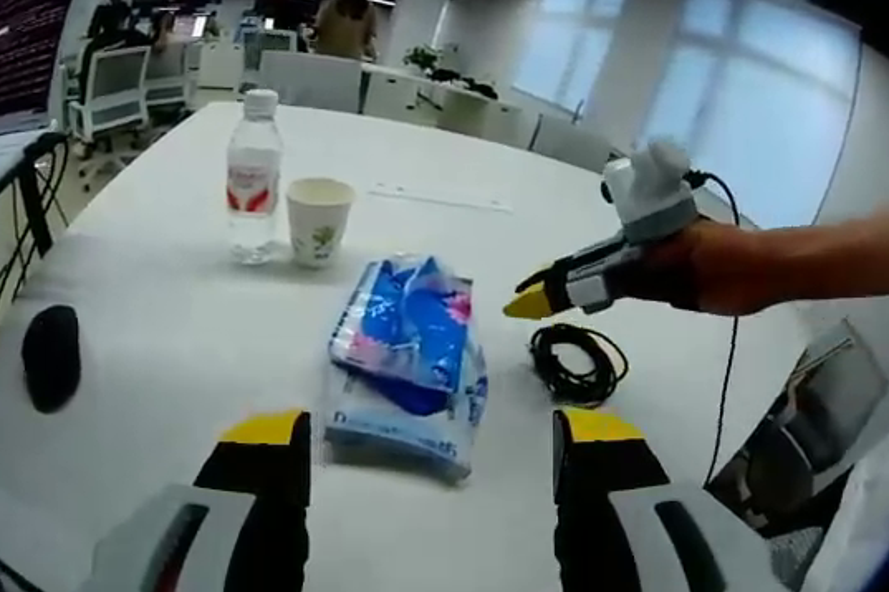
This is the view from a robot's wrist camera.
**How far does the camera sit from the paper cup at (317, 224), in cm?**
Maybe 32.5 centimeters.

